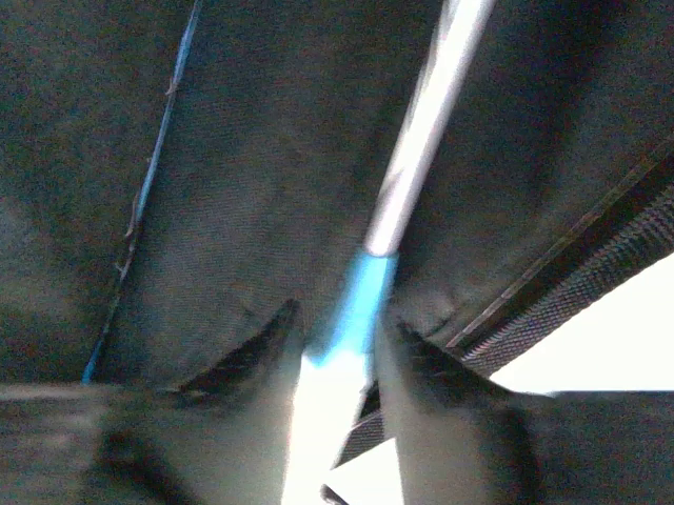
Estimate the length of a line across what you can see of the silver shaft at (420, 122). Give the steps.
Real size ~ 1.5 cm
Opposite edges: (406, 117), (442, 131)
Apparent size = sqrt((442 - 406)**2 + (131 - 117)**2) = 39 px
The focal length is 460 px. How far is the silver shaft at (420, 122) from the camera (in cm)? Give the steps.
Depth = focal length * real size / apparent size = 460 * 1.5 / 39 = 17.7 cm
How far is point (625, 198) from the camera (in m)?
0.144
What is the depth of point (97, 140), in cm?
24.1
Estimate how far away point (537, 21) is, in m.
0.140
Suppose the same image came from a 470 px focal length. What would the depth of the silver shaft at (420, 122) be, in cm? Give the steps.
Depth = focal length * real size / apparent size = 470 * 1.5 / 39 = 18.1 cm
